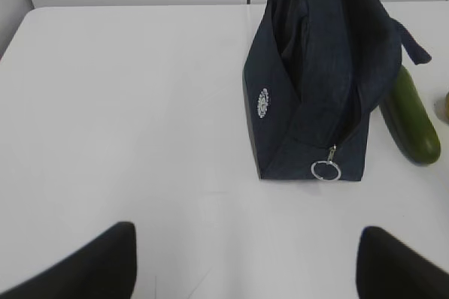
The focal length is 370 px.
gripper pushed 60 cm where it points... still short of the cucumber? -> No
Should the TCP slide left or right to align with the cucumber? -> Right
